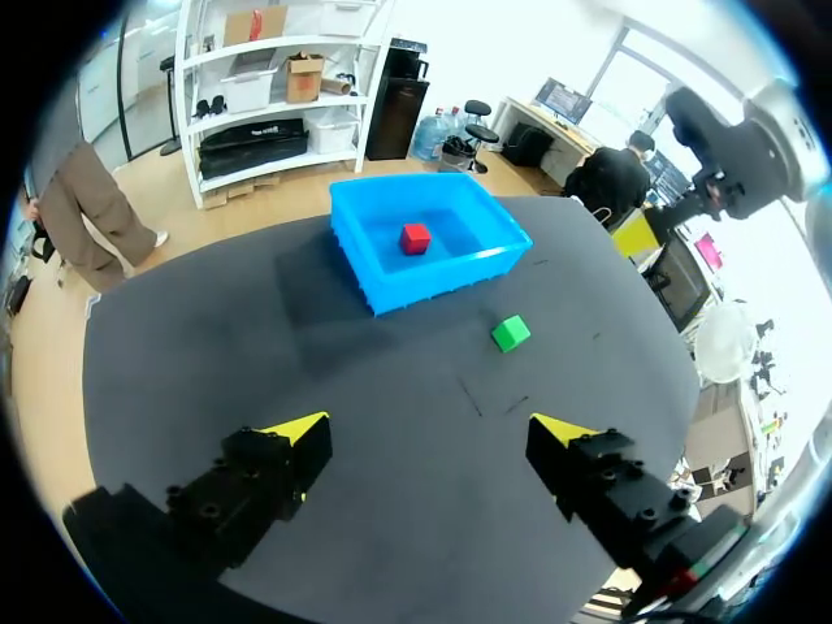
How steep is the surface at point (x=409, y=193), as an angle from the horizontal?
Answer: approx. 85°
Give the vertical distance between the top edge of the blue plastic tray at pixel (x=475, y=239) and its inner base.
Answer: approx. 68 millimetres
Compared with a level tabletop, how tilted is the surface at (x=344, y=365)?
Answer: approx. 0°
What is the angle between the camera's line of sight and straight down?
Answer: approx. 35°
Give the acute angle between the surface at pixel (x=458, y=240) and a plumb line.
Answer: approx. 89°
